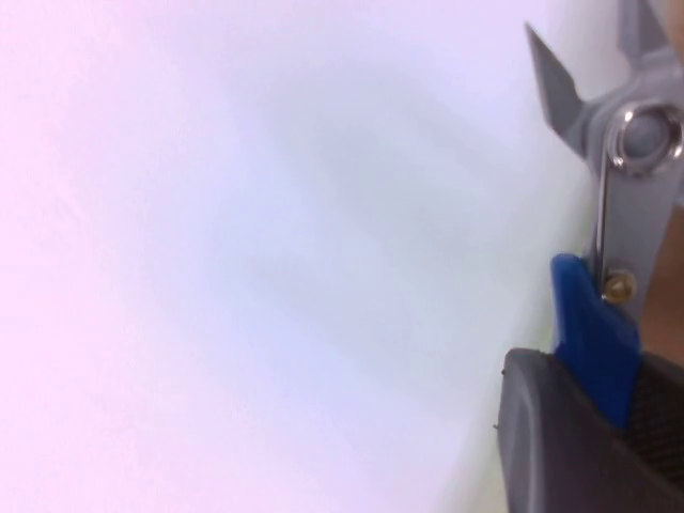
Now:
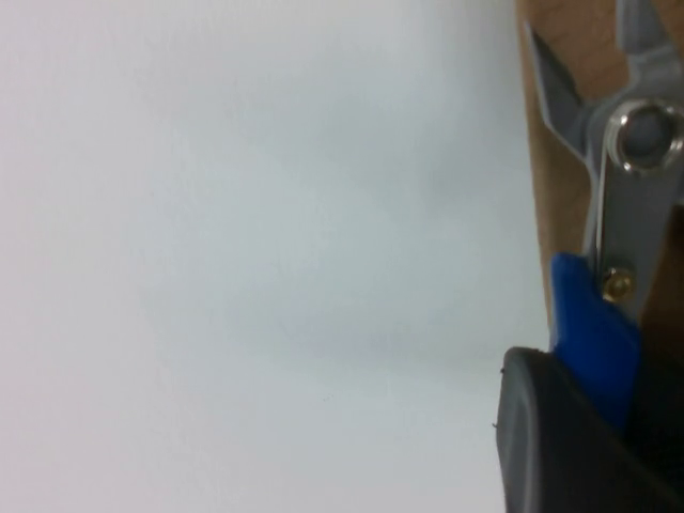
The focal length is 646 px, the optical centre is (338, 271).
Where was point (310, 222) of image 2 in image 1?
[427, 89]
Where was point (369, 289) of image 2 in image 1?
[441, 161]
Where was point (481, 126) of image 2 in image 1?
[568, 68]
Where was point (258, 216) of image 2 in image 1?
[391, 69]
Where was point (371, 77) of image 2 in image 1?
out of view
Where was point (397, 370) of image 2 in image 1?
[425, 238]
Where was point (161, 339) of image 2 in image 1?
[271, 142]
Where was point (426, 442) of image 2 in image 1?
[413, 312]
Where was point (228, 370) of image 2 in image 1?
[312, 184]
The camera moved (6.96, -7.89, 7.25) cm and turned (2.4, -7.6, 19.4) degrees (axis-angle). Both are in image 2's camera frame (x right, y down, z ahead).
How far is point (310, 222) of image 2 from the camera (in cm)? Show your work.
In image 1: (427, 89)
Lens distortion: small
Corrected for the turn = (427, 89) rotated by (-2.4, 7.6, -19.4) degrees = (451, 80)
Disparity in y = 80 − 222 = -142 px
Pixels from centre = 80 − 271 = -191 px
Depth = (focal length × move down − pixels from centre × move ahead) / disparity = (646 × (-7.89) − (-191) × 7.25) / (-142) = (-5096.94 − (-1384.75)) / (-142) = -3712.19 / (-142) = 26.1 cm
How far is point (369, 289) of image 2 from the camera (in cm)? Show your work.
In image 1: (441, 161)
Lens distortion: small
Corrected for the turn = (441, 161) rotated by (-2.4, 7.6, -19.4) degrees = (489, 143)
Disparity in y = 143 − 289 = -146 px
Pixels from centre = 143 − 271 = -128 px
Depth = (focal length × move down − pixels from centre × move ahead) / disparity = (646 × (-7.89) − (-128) × 7.25) / (-146) = (-5096.94 − (-928)) / (-146) = -4168.94 / (-146) = 28.6 cm
